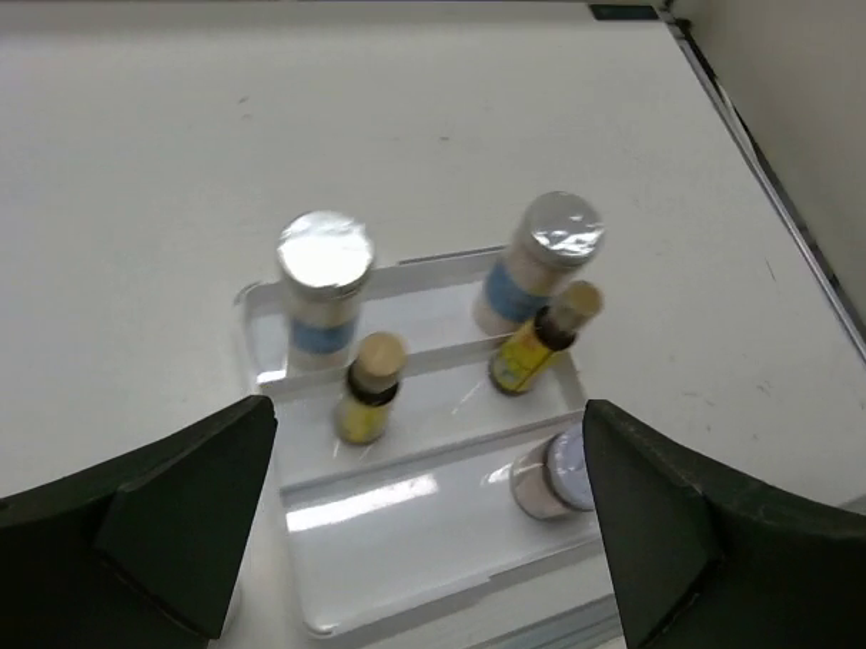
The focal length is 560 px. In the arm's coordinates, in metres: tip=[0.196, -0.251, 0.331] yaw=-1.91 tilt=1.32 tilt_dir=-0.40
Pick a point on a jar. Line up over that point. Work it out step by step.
Jar: at (559, 234)
Where the gripper would land: (338, 533)
Gap right in the picture ≈ 0.126 m
Gap up in the picture ≈ 0.188 m
Picture right, in the arm's axes = (cos(yaw), sin(yaw)) = (cos(-1.91), sin(-1.91)) = (-0.333, -0.943)
Picture up, in the arm's axes = (-sin(yaw), cos(yaw)) = (0.943, -0.333)
Move = gap right × picture right + gap up × picture up = 0.126 × (-0.333, -0.943) + 0.188 × (0.943, -0.333) = (0.135, -0.181) m
Target = tip + move = (0.196, -0.251) + (0.135, -0.181) = (0.331, -0.432) m
Length of the move = √(0.135² + (-0.181)²) = 0.226 m
Lined up before the move (within 0.02 m)? 0.226 ≥ 0.02, so no
